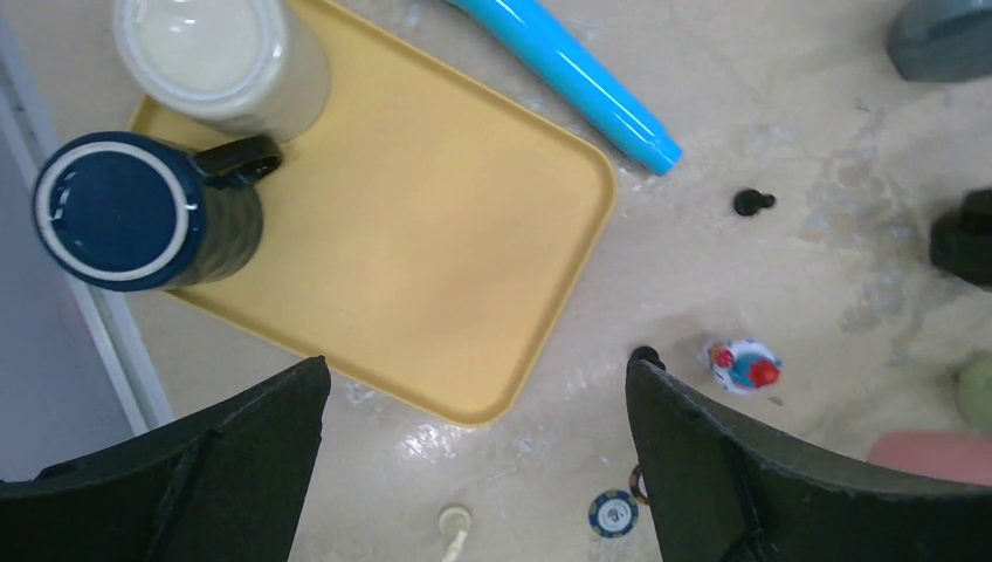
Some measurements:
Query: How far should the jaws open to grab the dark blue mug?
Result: Roughly 3.0 inches.
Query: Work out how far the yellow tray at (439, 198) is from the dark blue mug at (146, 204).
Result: Roughly 6.7 inches.
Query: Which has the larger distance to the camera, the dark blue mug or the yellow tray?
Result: The yellow tray.
